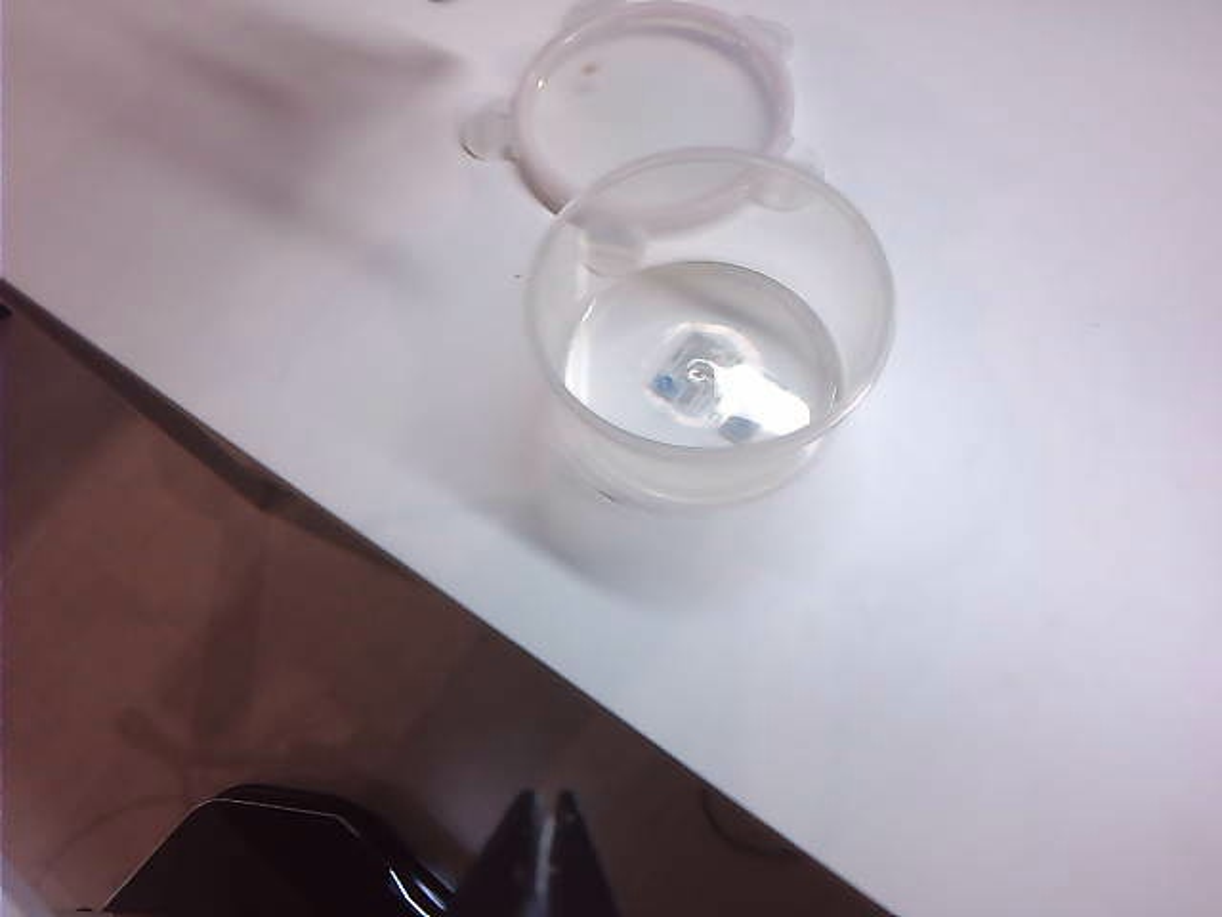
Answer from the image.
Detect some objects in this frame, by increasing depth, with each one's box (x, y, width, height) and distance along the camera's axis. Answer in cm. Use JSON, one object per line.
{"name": "clear plastic container", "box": [527, 149, 367, 355], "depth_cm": 44.8}
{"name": "clear plastic lid", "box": [464, 0, 328, 210], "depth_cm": 51.4}
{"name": "black plastic object", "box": [105, 785, 344, 132], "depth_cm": 99.0}

